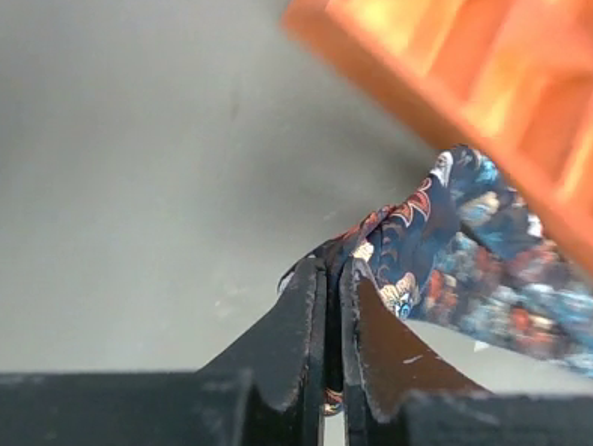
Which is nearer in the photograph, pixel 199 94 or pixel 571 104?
pixel 199 94

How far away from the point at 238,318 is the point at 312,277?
16.5 centimetres

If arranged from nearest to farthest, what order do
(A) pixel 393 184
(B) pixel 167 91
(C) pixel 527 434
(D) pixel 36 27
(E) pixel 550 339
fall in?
(C) pixel 527 434
(D) pixel 36 27
(B) pixel 167 91
(A) pixel 393 184
(E) pixel 550 339

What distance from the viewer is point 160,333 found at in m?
0.271

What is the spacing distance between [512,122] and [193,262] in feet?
0.711

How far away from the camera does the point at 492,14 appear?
302 mm

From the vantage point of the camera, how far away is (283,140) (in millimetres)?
291

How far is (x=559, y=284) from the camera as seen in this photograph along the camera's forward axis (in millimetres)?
341

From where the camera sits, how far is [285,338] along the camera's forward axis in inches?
3.72

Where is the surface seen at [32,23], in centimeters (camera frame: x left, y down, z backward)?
(10.5, -7.9, -23.5)

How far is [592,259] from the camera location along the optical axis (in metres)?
0.370

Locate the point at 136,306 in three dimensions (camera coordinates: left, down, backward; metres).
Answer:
(0.070, 0.037, -0.265)

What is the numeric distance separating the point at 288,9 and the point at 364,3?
4.7 cm

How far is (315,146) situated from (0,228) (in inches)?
5.75

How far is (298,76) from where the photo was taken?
291 millimetres

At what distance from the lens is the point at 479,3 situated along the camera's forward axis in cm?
31.5

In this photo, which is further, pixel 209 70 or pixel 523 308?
pixel 523 308

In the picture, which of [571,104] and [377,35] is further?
[571,104]

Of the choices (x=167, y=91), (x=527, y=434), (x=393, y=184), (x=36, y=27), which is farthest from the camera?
(x=393, y=184)

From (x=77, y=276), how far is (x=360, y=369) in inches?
7.81

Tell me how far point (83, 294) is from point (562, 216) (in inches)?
10.05

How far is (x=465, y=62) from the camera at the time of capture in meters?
0.299

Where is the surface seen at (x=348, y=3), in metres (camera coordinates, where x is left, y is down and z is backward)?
(-0.022, -0.093, -0.246)
